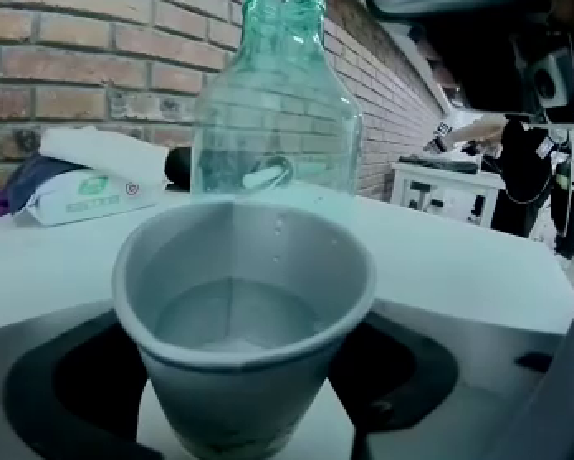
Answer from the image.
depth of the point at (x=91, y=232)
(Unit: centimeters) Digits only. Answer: 21.1
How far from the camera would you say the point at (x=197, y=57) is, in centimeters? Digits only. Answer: 37.8
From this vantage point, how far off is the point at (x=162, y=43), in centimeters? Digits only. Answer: 31.7
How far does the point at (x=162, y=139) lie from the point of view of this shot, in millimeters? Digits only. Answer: 387
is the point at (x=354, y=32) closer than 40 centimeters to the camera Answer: No
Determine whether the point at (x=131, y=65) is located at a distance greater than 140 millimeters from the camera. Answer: Yes
